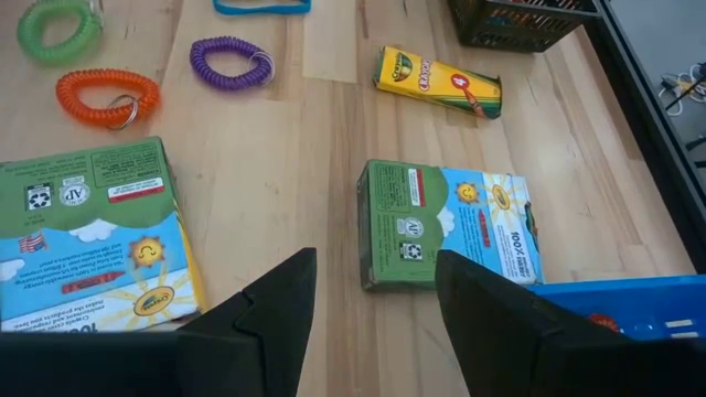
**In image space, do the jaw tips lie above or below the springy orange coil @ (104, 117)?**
below

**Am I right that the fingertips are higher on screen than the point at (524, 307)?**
yes

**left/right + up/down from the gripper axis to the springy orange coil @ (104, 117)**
156 mm to the left and 28 mm up

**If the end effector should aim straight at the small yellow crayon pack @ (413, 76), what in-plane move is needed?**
37 mm to the right and 48 mm up

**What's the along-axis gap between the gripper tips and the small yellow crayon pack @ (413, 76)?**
189 mm

